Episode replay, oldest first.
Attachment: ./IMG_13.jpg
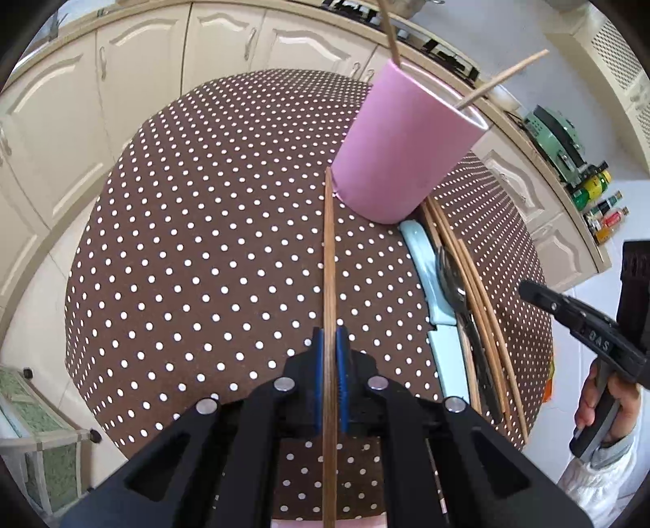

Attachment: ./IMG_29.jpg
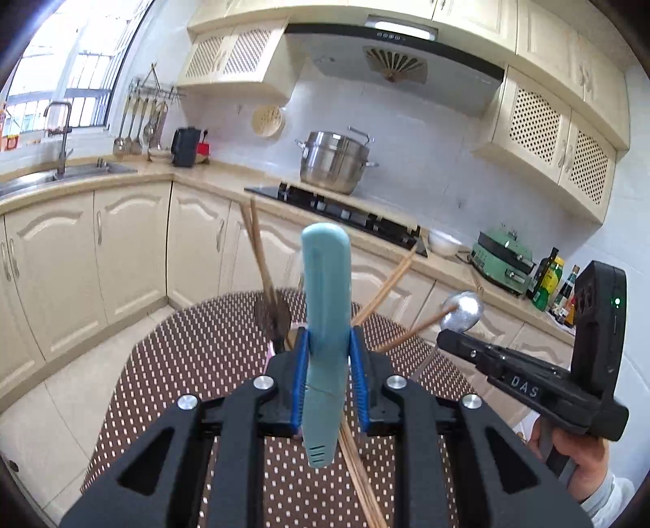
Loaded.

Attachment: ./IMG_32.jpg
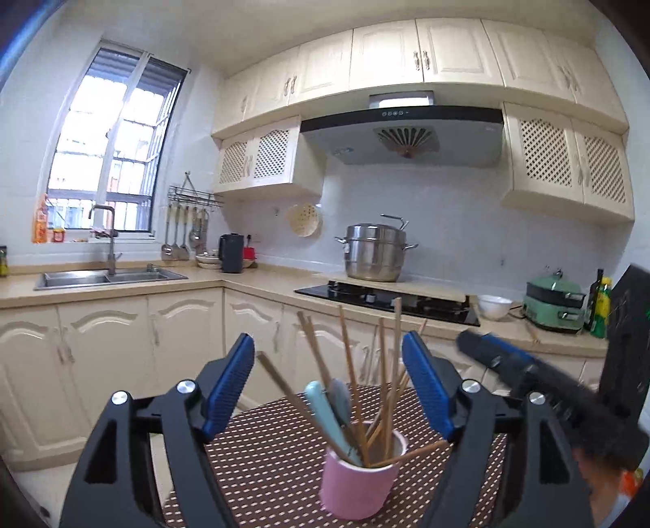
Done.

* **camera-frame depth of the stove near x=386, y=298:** 951 millimeters
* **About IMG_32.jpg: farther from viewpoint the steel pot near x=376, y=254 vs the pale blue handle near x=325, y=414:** the steel pot
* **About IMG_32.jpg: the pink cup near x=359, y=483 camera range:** 169 millimeters
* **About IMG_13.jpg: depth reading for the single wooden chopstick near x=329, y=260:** 148 millimeters
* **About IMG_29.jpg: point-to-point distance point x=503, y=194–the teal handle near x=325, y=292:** 1360 millimeters
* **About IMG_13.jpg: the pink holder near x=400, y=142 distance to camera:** 132 millimeters
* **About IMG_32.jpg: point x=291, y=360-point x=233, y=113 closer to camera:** point x=291, y=360
